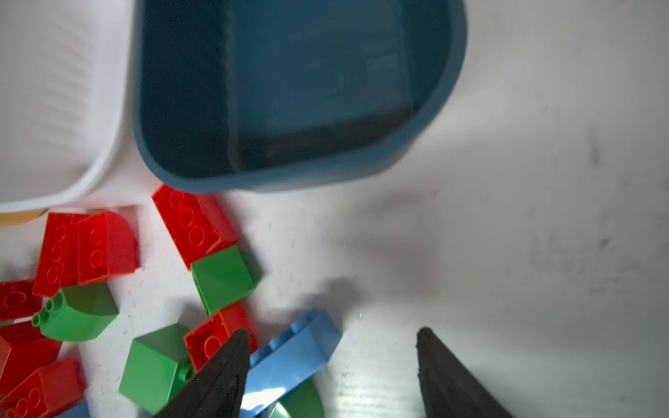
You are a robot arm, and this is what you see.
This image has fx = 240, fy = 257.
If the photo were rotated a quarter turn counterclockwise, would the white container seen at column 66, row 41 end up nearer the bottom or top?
Bottom.

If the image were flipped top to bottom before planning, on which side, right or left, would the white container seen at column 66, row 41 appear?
Left.

